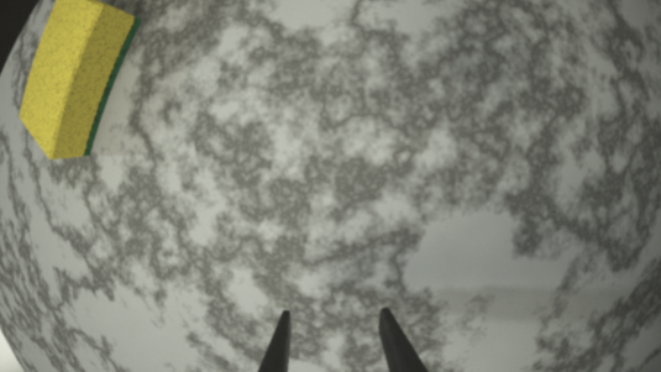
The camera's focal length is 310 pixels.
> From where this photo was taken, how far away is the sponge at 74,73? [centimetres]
13.4 cm
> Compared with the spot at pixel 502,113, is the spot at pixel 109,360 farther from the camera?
Yes
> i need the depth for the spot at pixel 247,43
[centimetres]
15.2 cm
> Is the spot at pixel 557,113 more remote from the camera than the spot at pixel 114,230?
No
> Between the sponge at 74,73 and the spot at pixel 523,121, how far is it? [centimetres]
25.8 cm
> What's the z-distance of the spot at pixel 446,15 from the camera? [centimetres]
13.3 cm
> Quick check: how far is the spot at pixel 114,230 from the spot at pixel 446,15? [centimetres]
25.8 cm
